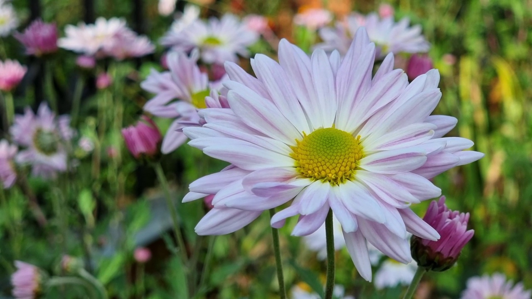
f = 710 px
Query: depth from camera for the flower disc florets at (328,155)
Use inches. Return JSON.
Result: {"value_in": 6.4}
Query: The magenta flower bud at (447,239) — depth (inches)? Return JSON.
Result: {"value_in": 6.4}
Query: Looking at this photo, what's the depth of the spot at (270,68) (inches)? Return JSON.
Result: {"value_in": 6.3}
Query: How far does the camera sit from the pink chrysanthemum at (328,147) (inches)? Return JSON.
Result: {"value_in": 6.5}
